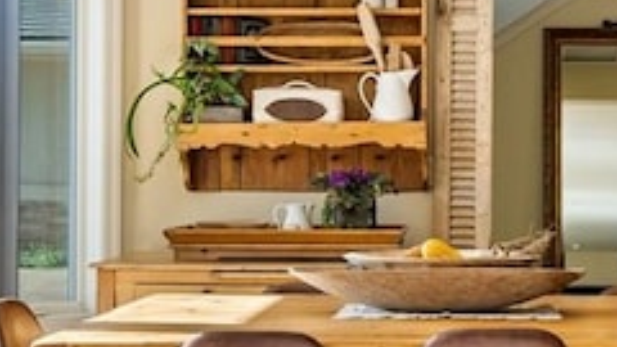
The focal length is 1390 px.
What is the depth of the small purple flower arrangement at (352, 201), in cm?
523.8
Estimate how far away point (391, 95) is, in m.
5.30
